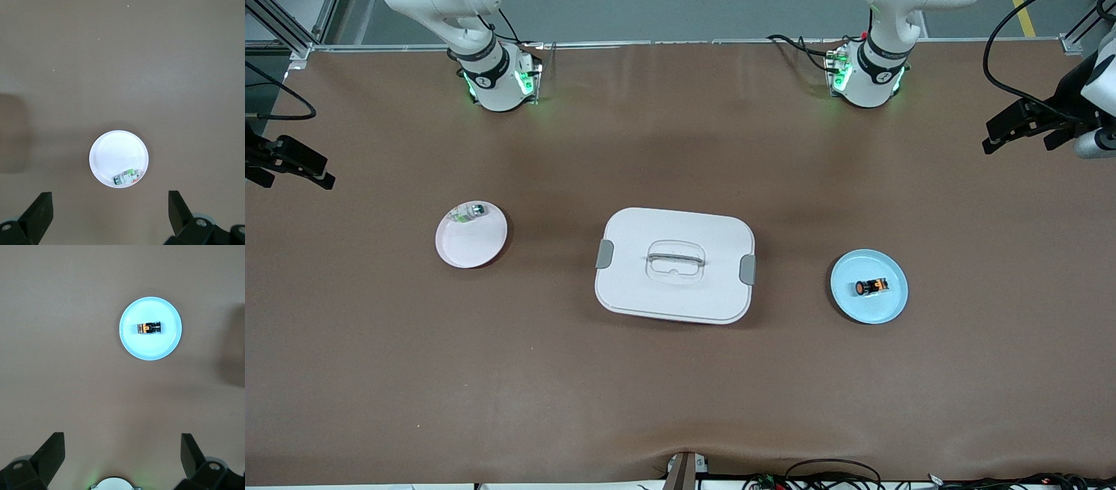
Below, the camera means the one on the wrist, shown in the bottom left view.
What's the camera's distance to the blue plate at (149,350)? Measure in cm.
60.8 cm
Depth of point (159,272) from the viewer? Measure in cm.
57.1 cm
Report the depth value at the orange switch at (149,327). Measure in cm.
57.1 cm
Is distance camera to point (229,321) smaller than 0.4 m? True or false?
false
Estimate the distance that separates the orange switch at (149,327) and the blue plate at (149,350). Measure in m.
0.072 m
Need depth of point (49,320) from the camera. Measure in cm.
61.7 cm
